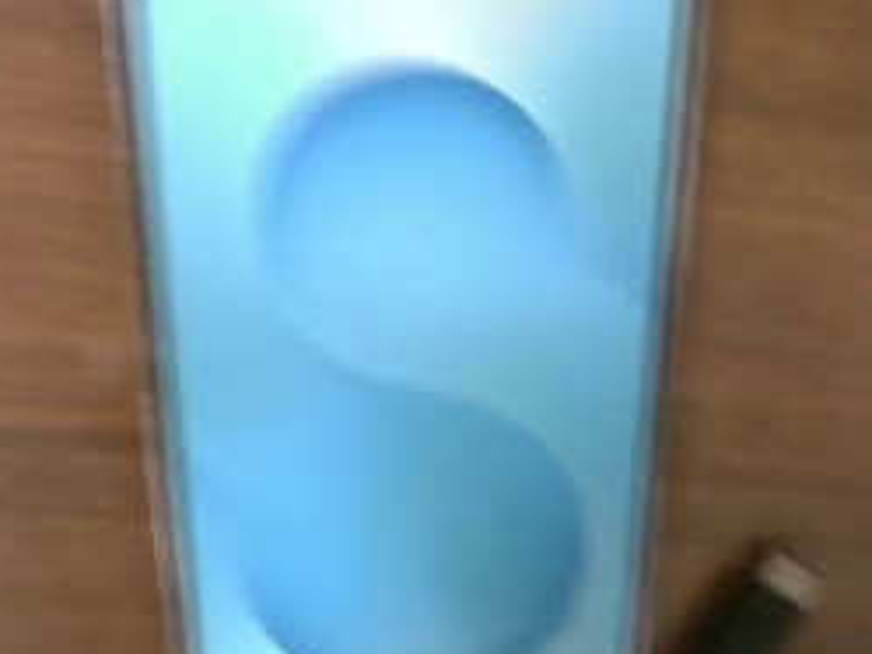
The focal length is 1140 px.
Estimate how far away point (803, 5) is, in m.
0.157
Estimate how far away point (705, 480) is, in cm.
18.4
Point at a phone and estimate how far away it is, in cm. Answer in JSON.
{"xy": [411, 5], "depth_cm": 13.9}
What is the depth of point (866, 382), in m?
0.183
